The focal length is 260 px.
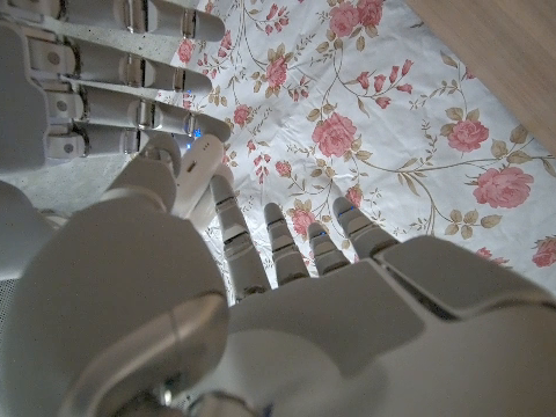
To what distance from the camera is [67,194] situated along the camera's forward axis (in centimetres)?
104.2

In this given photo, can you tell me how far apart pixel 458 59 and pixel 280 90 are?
317mm

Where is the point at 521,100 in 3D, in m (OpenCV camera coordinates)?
(0.298, -0.122, 0.344)

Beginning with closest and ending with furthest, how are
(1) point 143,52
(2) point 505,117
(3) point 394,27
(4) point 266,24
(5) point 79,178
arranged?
(2) point 505,117 → (3) point 394,27 → (4) point 266,24 → (1) point 143,52 → (5) point 79,178

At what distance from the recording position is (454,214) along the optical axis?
1.470ft

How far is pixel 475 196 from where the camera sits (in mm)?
433

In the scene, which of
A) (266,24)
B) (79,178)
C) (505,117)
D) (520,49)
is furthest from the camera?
(79,178)

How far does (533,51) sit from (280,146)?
0.404m

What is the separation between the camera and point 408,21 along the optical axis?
1.493ft

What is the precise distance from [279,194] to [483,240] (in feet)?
1.217

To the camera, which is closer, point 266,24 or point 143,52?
point 266,24

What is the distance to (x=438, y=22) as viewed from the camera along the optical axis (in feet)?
1.259

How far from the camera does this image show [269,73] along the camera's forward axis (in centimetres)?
59.7

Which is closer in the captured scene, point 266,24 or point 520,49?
point 520,49

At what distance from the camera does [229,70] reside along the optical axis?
64.0cm

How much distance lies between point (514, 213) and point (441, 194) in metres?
0.094

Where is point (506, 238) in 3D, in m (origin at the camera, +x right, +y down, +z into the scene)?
(0.344, 0.042, 0.417)

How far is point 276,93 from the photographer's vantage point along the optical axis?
594 mm

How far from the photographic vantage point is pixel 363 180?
519 millimetres

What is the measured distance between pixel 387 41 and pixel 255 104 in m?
0.293

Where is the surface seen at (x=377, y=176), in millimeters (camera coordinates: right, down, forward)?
(184, -55, 504)

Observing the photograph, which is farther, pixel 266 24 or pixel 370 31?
pixel 266 24

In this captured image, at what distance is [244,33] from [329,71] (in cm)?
23.1
